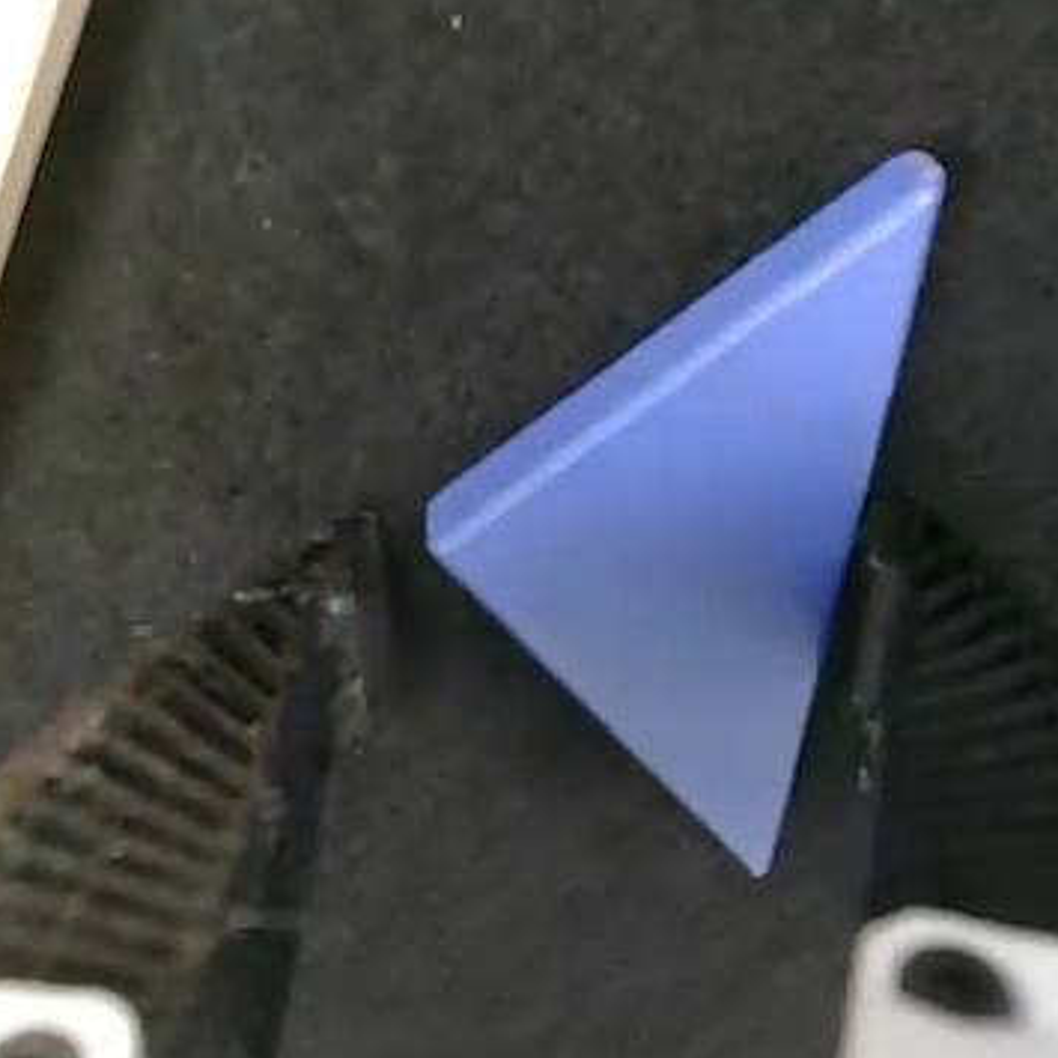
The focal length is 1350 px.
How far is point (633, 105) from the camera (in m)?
0.103
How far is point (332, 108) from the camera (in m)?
0.103
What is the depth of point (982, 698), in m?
0.100
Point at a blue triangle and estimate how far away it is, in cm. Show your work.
Pixel: (660, 531)
Opposite edges: (527, 431), (856, 517)
Apparent size = √((856 − 527)² + (517 − 431)²) = 340 px
True size ≈ 2.9 cm
Depth = focal length × true size ÷ apparent size = 1350 × 2.9 ÷ 340 = 11.5 cm
